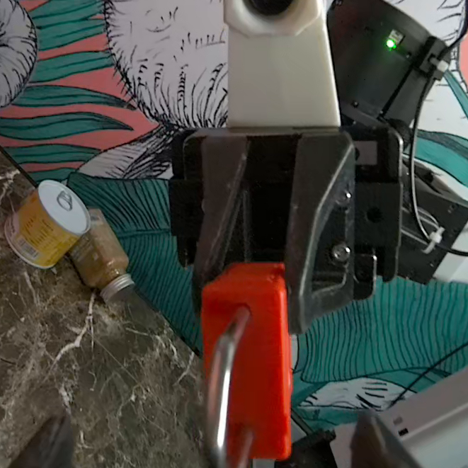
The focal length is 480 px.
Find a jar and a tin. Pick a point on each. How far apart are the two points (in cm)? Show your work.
Jar: at (105, 258), depth ≈ 58.6 cm
Tin: at (46, 223), depth ≈ 52.8 cm
Difference in the image plane ≈ 7.1 cm
Depth difference = 58.6 - 52.8 = 5.8 cm
Total distance = √(difference in the image plane² + depth difference²) = √(7.1² + 5.8²) = 9.2 cm
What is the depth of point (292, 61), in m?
0.196
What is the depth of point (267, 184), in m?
0.205
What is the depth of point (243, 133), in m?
0.207
